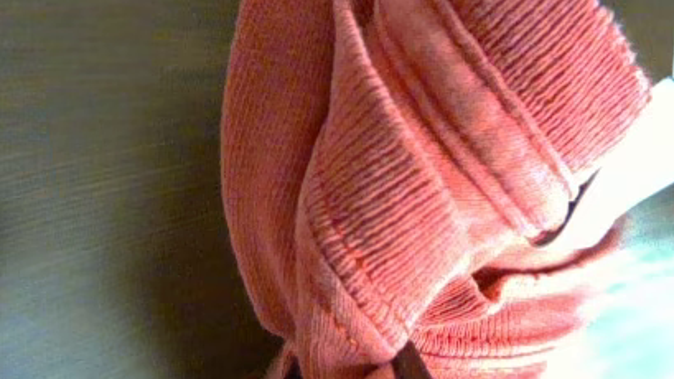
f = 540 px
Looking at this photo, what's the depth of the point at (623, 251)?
~0.242 m
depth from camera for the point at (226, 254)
~0.190 m
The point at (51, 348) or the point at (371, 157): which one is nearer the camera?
The point at (371, 157)
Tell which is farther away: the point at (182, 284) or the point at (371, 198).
The point at (182, 284)
